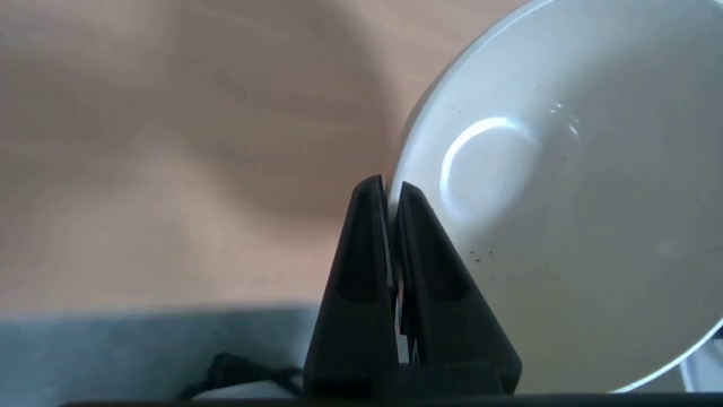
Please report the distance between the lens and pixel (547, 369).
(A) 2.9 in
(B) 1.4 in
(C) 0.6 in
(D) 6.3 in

D

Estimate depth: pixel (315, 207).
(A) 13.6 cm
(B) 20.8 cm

B

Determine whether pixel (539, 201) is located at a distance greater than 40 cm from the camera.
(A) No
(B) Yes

A

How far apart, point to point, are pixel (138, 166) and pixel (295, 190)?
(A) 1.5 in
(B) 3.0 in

B

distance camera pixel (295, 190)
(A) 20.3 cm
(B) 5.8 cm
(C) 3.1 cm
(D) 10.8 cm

A

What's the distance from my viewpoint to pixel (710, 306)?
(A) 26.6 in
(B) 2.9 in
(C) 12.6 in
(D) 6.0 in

D

